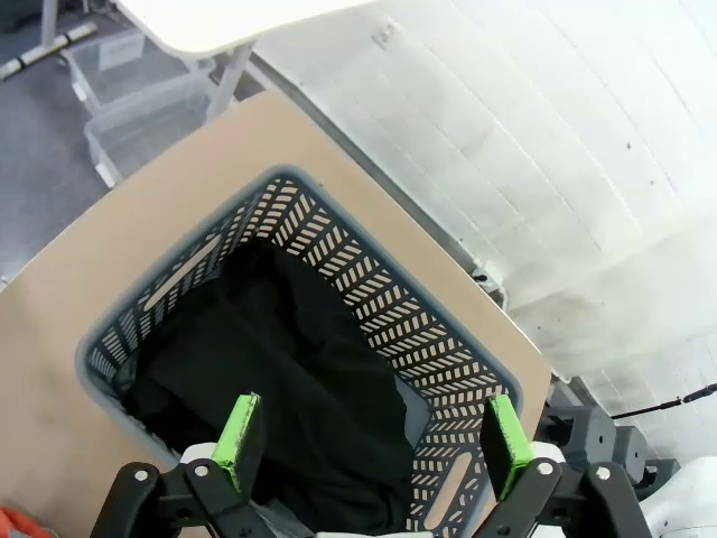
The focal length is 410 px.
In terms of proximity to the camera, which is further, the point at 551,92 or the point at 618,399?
the point at 618,399

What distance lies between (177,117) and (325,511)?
1504 millimetres

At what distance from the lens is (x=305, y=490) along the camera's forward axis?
0.817ft

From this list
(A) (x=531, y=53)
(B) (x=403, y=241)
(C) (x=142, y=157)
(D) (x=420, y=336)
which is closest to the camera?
(D) (x=420, y=336)

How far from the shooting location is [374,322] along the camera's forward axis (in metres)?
0.385

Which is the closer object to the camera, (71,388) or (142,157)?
(71,388)

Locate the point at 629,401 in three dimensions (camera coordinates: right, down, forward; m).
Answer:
(1.425, 0.696, 1.717)

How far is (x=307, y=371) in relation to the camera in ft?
0.979

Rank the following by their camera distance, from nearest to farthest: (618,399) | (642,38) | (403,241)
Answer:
(403,241)
(642,38)
(618,399)

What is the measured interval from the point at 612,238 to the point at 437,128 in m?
0.796

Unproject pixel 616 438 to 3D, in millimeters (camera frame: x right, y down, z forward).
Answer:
(1217, 797, 1516)

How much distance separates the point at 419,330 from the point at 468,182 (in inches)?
51.59

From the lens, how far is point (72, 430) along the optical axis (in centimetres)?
25.6

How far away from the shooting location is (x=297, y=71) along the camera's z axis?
5.294 feet

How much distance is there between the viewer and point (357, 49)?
4.623ft

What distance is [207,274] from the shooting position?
0.352m

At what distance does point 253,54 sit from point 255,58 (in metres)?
0.026

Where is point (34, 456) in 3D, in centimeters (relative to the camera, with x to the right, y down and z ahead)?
(-26.4, 15.3, 22.8)

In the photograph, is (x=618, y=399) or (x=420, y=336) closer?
(x=420, y=336)

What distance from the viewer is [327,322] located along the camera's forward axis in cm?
31.7

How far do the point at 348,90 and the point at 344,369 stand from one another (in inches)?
58.74

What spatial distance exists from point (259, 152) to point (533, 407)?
0.510m

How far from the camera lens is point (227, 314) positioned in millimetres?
279
